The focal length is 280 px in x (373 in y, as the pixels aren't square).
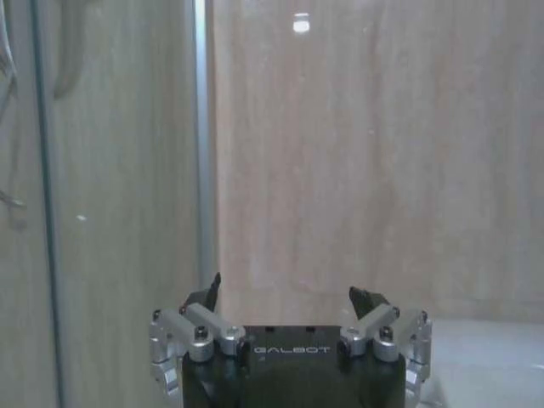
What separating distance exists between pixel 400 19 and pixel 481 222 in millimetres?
352

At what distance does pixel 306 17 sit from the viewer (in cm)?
57.6

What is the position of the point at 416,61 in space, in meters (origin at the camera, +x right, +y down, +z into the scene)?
(0.292, -0.233, 0.557)

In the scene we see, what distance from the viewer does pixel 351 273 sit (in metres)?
0.583

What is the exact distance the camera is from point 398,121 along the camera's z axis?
0.566 metres

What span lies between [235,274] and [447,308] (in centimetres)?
45.0

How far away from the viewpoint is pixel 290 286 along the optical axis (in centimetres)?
59.6

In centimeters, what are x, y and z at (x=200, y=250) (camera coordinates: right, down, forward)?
(-15.5, 5.9, 58.3)

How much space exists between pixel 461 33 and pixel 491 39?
0.188 ft

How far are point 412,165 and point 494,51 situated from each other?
22.9 centimetres

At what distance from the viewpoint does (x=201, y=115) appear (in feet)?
1.860

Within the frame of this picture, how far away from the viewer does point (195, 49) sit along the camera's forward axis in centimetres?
55.8

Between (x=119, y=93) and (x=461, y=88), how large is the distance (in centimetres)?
66.9

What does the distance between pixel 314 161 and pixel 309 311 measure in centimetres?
24.1

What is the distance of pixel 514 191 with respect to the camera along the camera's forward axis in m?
0.549

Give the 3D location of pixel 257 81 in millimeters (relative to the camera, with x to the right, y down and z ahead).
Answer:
(-34, -213, 592)

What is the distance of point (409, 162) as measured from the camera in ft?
1.861

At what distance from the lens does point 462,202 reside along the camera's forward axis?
22.04 inches
